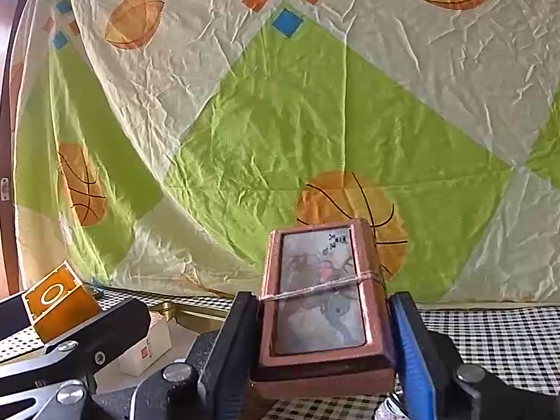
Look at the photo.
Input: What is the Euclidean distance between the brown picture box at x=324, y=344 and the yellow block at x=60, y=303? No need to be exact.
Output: around 11 cm
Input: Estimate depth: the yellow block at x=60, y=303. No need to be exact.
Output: around 12 cm
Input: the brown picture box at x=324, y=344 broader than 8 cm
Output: no
